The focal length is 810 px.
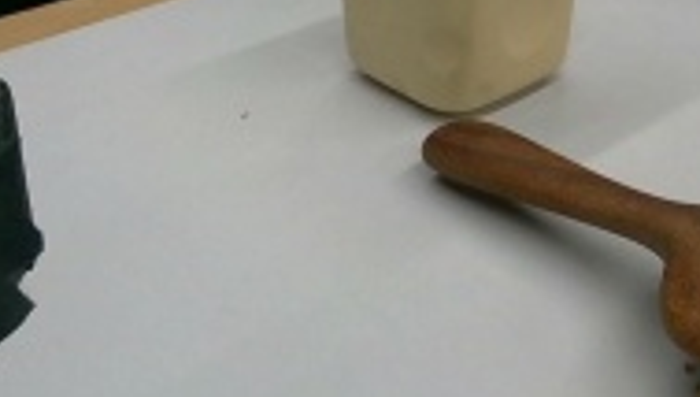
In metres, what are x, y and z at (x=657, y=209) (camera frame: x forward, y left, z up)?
(0.235, -0.090, -0.003)

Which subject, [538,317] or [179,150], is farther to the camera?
[179,150]

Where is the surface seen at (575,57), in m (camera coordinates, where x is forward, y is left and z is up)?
(0.385, -0.109, 0.068)

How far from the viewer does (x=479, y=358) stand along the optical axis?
23.5 centimetres

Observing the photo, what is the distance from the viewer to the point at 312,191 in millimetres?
305

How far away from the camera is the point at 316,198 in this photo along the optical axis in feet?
0.991

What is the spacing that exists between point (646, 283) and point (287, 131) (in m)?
0.157

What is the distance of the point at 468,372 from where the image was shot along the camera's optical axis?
0.758ft

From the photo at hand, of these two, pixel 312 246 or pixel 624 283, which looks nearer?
pixel 624 283

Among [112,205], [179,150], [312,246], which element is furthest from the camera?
[179,150]

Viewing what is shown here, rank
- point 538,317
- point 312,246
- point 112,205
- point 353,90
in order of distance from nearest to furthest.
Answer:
point 538,317
point 312,246
point 112,205
point 353,90

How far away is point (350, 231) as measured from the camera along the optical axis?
28.5cm

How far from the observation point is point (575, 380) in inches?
8.94

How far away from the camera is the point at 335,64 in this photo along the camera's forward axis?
390 millimetres

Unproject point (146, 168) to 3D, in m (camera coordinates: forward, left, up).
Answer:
(0.323, 0.081, 0.012)

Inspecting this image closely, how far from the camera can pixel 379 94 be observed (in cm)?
36.2

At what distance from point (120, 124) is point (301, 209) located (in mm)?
107

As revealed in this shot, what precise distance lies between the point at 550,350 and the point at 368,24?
168mm

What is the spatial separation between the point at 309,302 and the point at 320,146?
0.299 ft

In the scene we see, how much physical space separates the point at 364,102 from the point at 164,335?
0.153 m

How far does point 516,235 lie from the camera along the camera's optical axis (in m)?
0.280

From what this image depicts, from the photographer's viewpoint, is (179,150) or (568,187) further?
(179,150)

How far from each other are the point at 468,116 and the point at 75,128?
0.562 feet
